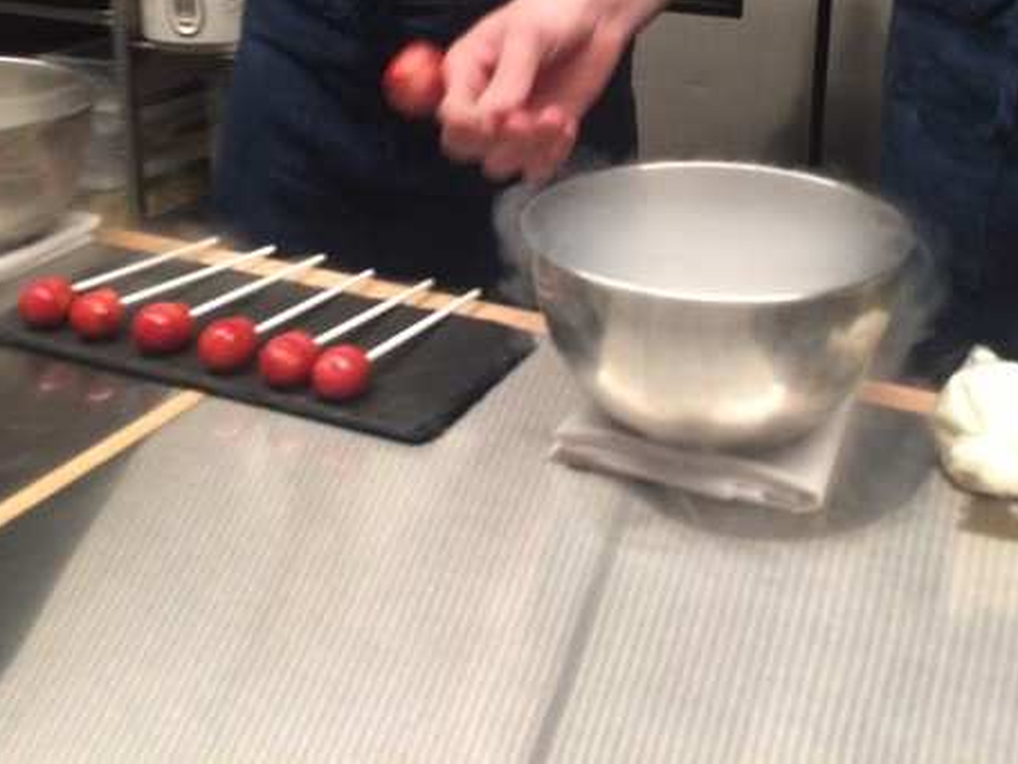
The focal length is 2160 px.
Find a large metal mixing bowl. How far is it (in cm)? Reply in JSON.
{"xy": [715, 293], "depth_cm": 135.2}
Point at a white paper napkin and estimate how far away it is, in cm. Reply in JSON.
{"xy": [709, 468], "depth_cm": 131.4}
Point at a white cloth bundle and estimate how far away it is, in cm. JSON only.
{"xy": [1001, 430], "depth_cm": 129.6}
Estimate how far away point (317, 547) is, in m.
1.28
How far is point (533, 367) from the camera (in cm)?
148.9
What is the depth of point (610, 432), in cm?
134.5
